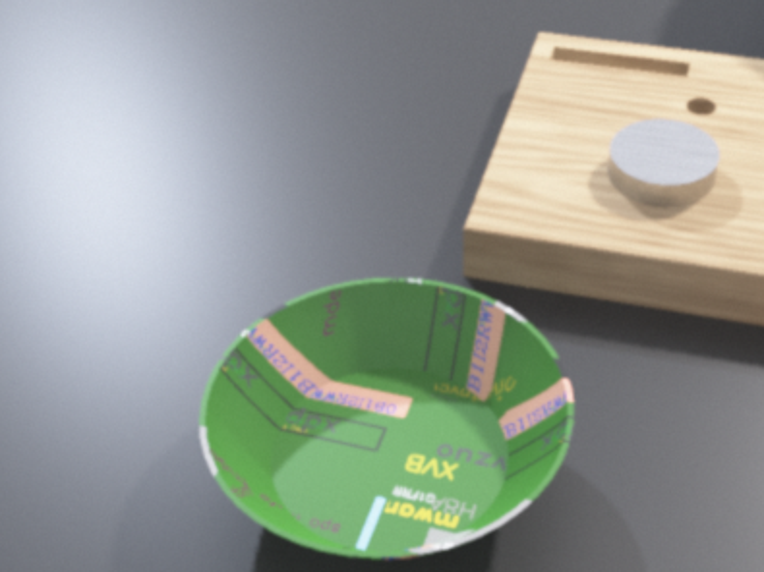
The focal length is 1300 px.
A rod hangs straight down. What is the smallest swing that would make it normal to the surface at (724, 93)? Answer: ~1 degree.
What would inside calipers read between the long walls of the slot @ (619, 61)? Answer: ~0.8 centimetres.
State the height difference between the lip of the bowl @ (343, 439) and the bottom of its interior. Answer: ~1.7 centimetres.
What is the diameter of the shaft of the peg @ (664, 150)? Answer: ~2.9 centimetres.
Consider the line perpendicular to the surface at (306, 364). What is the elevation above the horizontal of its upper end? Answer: ~38 degrees.
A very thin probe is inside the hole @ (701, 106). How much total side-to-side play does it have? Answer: ~0.9 centimetres.
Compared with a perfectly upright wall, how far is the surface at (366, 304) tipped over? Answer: ~34 degrees.
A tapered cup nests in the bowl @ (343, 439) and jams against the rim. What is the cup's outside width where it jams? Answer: ~8.0 centimetres.
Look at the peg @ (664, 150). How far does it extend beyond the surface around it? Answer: ~0.8 centimetres.
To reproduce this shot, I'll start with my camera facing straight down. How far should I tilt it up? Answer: ~47 degrees.
